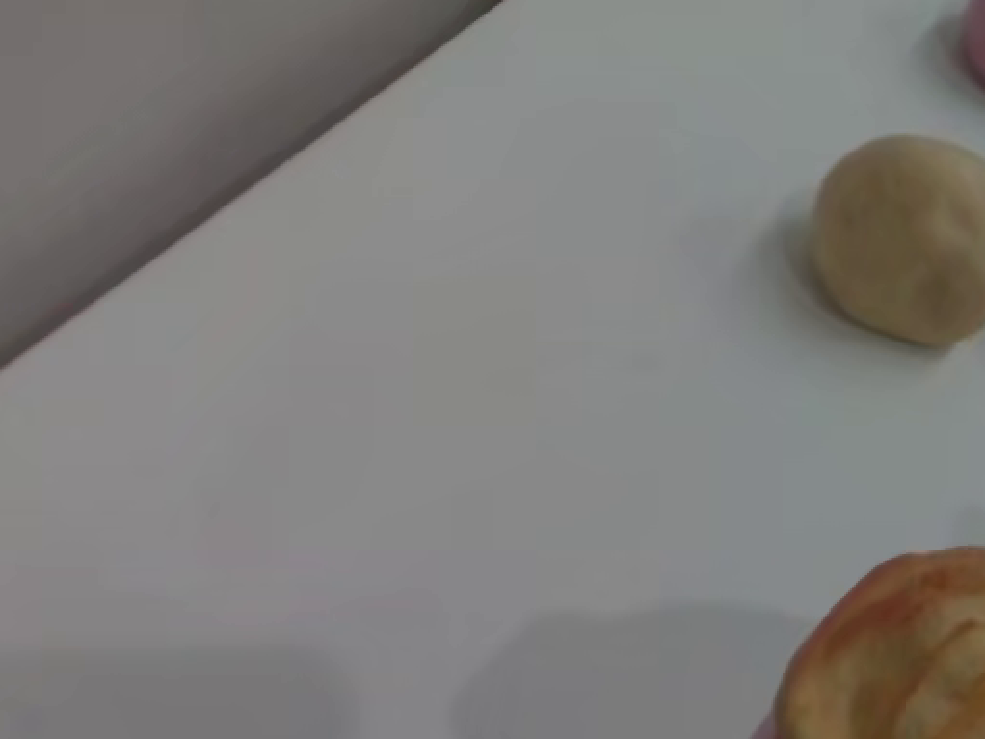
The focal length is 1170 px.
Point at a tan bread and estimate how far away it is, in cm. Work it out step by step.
Location: (920, 246)
Edges: (895, 336), (947, 143)
Span in the image = √((947 - 895)² + (336 - 143)²) = 200 px
True span ≈ 5.8 cm
Distance from the camera = focal length × true span / span in the image = 1170 × 5.8 / 200 = 33.9 cm
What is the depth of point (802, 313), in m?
0.373
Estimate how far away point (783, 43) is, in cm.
44.3
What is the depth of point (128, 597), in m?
0.312
